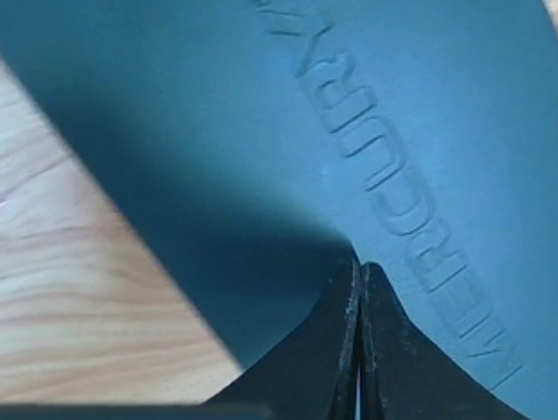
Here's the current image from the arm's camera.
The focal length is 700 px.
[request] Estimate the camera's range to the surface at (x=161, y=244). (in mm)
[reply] 139
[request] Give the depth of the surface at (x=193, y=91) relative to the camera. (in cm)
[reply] 13.3
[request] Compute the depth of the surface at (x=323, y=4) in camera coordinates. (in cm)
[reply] 13.5
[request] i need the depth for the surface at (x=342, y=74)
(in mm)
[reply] 139
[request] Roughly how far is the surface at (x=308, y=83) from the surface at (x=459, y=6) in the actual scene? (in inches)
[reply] 1.4
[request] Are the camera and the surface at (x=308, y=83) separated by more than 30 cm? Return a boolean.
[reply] false
